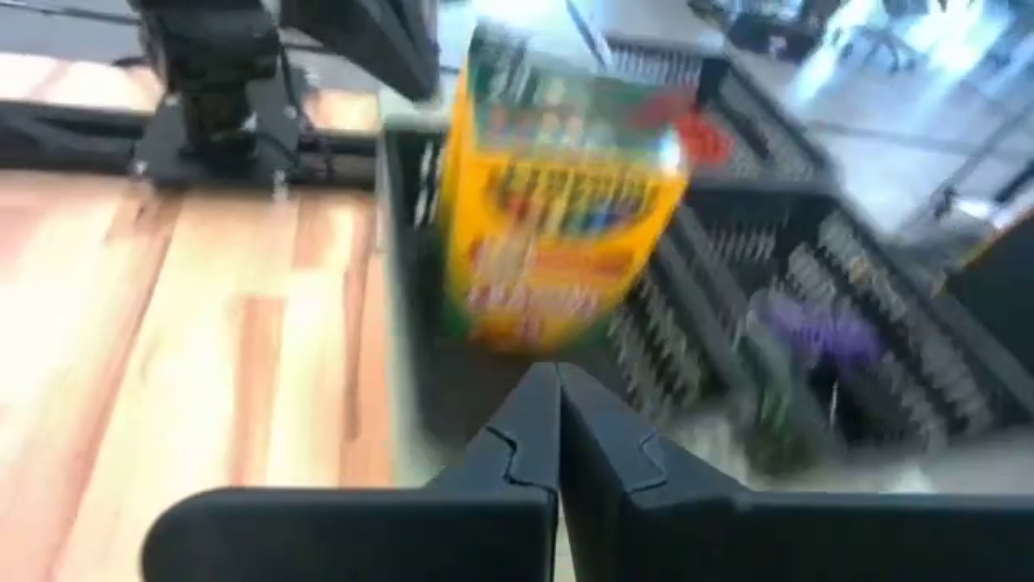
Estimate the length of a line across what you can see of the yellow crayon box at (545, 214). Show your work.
Actual size ≈ 11.2 cm
Endpoints: (501, 350), (593, 71)
Size in pixels = √((593 - 501)² + (350 - 71)²) = 294 px
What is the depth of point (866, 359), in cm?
24.2
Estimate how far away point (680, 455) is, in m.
0.067
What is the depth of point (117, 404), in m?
0.323
